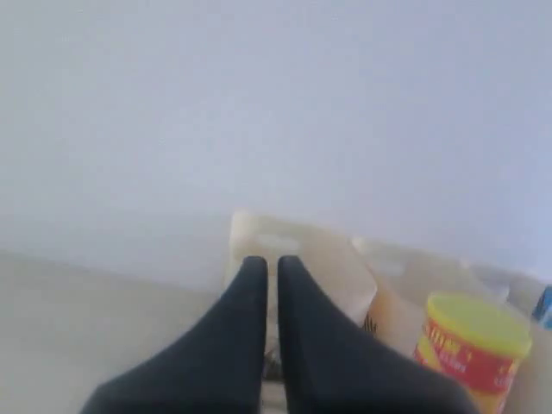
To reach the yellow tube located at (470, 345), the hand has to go right.
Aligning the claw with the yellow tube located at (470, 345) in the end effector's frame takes 127mm to the right and 123mm down.
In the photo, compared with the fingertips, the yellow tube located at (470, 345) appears lower.
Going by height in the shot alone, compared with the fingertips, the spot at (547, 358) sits lower.
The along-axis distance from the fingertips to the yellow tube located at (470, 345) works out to 126mm.
